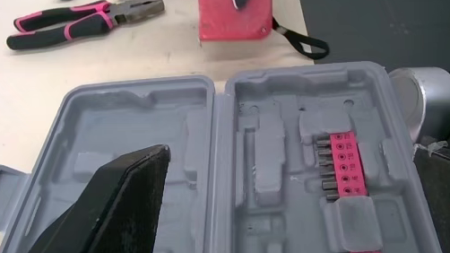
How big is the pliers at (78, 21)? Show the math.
True span ~ 15.0 cm
Edge pixels: (10, 36), (163, 3)
Span in pixels = sqrt((163 - 10)**2 + (36 - 3)**2) = 157 px
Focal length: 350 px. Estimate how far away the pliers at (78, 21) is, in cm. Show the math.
Depth = focal length * true span / span in pixels = 350 * 15.0 / 157 = 33.4 cm
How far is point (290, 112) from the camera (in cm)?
25.8
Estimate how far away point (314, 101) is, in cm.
26.3
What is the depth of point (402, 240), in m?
0.20
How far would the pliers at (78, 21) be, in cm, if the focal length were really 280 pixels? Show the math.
Depth = focal length * true span / span in pixels = 280 * 15.0 / 157 = 26.8 cm
